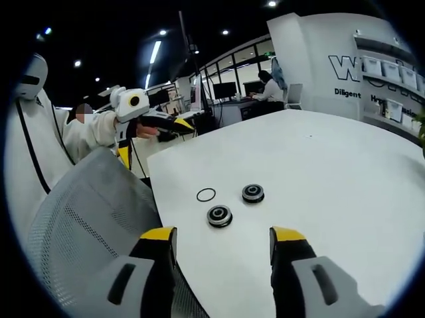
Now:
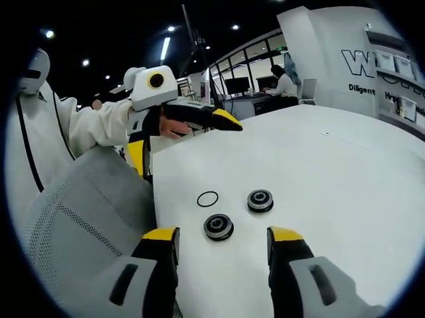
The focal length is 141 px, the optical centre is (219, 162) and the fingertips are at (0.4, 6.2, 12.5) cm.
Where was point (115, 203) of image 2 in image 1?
[114, 204]
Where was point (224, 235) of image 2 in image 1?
[224, 222]
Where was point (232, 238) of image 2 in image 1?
[232, 226]
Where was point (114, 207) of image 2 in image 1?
[113, 208]
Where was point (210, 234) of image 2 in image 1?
[212, 221]
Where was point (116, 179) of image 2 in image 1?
[115, 182]
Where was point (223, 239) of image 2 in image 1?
[224, 226]
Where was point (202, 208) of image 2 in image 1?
[202, 202]
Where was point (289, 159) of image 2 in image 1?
[276, 159]
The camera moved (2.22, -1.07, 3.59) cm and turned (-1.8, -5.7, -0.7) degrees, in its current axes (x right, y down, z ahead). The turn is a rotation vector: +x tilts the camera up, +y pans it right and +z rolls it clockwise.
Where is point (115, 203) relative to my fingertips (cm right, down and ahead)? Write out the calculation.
In image 1: (114, 204)
Lens distortion: too large to triangulate
Depth ≈ 20.7 cm
Right of the camera ≈ -19.9 cm
Down from the camera ≈ 7.8 cm
From the fingertips = (right, down, depth) - fingertips = (-19.9, 7.8, 20.7) - (0.4, 6.2, 12.5) = (-20.3, 1.6, 8.2) cm
Between the fingers? no
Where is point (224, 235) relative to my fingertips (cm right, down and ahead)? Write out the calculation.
In image 1: (224, 222)
Lens distortion: too large to triangulate
Depth ≈ 17.5 cm
Right of the camera ≈ 0.6 cm
Down from the camera ≈ 10.1 cm
From the fingertips = (right, down, depth) - fingertips = (0.6, 10.1, 17.5) - (0.4, 6.2, 12.5) = (0.2, 3.9, 5.0) cm
Between the fingers? no
